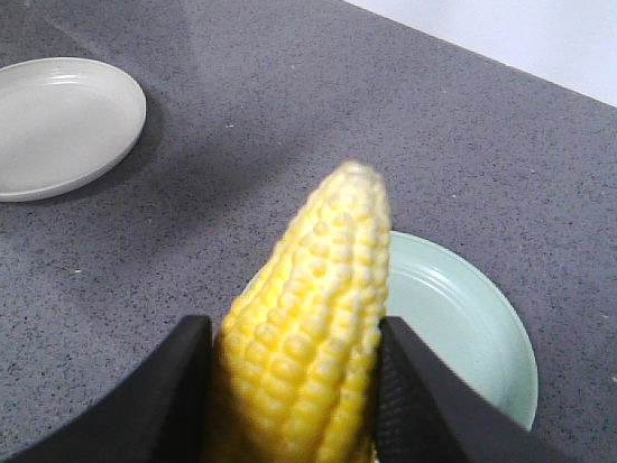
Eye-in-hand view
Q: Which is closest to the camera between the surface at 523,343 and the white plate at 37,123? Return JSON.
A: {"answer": "surface at 523,343"}
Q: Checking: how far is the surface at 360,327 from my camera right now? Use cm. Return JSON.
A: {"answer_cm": 10.7}
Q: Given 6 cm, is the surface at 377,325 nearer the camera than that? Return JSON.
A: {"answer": false}
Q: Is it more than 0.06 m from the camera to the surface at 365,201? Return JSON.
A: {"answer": true}
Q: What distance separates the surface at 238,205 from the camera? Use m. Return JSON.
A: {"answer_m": 0.468}
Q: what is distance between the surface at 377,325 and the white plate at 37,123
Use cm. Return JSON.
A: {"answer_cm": 50.6}
